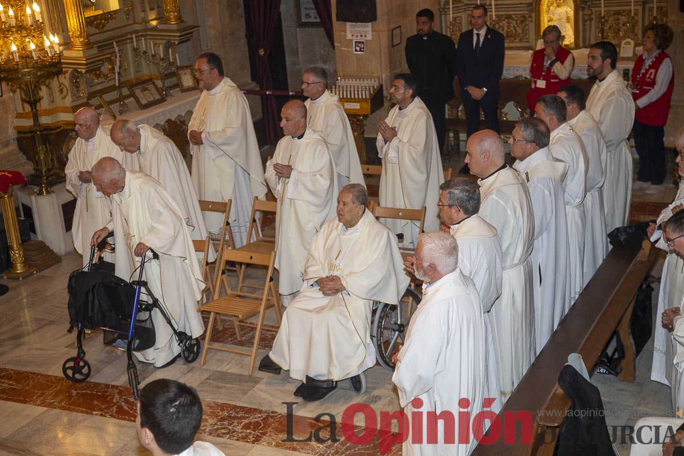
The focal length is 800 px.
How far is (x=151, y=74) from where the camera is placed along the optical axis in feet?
35.7

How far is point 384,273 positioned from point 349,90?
5.54m

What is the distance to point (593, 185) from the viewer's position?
6.93m

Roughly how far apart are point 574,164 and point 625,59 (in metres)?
5.48

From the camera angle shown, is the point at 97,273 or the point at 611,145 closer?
the point at 97,273

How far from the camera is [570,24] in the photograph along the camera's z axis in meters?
11.8

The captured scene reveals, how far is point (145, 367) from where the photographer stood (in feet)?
21.7

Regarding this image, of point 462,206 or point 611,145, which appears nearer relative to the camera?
point 462,206

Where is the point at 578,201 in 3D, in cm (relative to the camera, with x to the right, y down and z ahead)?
(195, -22, 657)

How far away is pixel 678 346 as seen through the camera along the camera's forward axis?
4.70 m

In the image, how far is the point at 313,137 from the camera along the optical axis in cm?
700

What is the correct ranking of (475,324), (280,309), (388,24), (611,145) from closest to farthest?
(475,324) < (280,309) < (611,145) < (388,24)

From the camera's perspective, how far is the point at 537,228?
19.2 feet

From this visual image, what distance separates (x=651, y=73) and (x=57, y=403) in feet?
24.2

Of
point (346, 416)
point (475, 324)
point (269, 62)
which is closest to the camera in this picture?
point (475, 324)

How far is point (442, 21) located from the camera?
12.3m

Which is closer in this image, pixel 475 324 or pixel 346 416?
pixel 475 324

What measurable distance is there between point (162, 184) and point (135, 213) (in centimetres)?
111

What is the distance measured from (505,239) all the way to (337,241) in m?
1.30

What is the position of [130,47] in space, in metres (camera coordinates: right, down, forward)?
(-2.81, -2.39, 10.58)

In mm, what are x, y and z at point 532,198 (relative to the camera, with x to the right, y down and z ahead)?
(1392, -214, 5816)

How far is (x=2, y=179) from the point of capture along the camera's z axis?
26.9ft

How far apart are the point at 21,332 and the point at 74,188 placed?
57.2 inches
